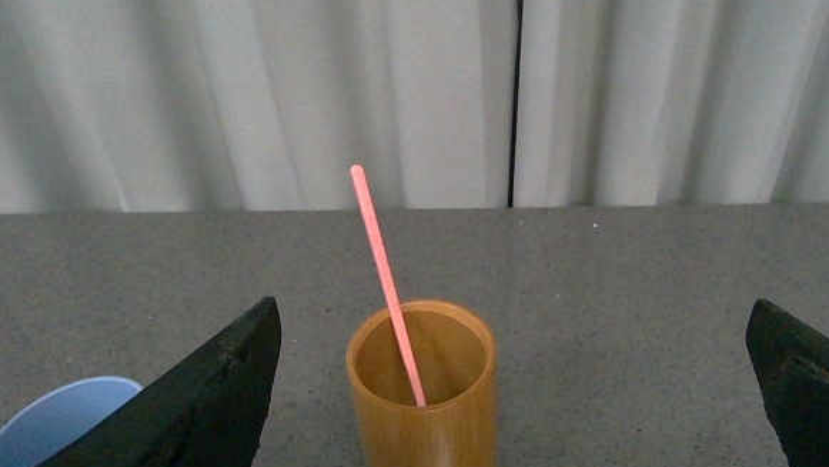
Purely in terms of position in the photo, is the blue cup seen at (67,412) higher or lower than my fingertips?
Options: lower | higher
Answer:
lower
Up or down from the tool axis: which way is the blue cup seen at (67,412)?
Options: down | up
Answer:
down
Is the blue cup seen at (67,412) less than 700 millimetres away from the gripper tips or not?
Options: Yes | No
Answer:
Yes
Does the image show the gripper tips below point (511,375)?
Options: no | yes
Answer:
no
